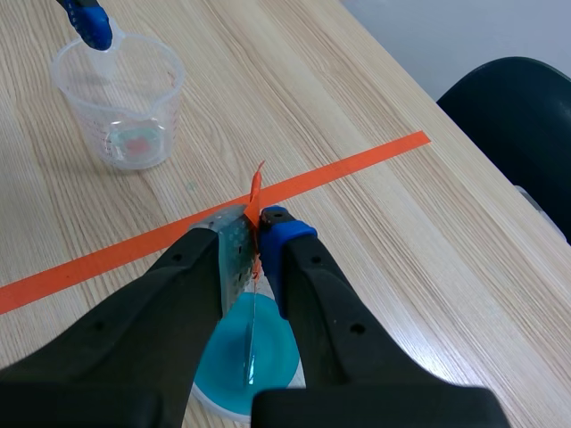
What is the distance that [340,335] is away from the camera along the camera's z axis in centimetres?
6.4

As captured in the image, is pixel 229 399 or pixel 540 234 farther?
pixel 540 234

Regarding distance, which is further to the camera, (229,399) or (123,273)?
(123,273)

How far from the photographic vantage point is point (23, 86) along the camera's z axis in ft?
1.12

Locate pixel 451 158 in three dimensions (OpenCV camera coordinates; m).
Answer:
(0.204, -0.069, 0.442)

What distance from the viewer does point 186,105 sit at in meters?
0.38

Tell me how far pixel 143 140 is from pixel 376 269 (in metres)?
0.24

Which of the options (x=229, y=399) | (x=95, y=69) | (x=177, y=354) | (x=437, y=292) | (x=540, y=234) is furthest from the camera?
(x=540, y=234)

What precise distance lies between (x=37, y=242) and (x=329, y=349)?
0.29 metres

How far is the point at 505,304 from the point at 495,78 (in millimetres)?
320

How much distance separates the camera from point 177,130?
14.20 inches

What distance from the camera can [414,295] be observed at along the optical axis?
33.3cm

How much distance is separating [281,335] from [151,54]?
0.846 feet

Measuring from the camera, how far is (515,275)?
375 mm

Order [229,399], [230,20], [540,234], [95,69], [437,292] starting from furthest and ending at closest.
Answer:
1. [230,20]
2. [540,234]
3. [437,292]
4. [95,69]
5. [229,399]

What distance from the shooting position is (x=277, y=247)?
10.4 cm

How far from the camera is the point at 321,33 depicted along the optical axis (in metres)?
0.51

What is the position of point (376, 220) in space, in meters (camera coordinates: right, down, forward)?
(0.089, 0.009, 0.365)

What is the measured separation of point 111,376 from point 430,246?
35.5cm

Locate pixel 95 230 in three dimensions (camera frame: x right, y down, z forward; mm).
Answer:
(-163, 15, 289)

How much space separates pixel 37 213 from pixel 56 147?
70 mm

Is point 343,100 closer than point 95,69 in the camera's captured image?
No

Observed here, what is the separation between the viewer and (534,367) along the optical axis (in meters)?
0.33
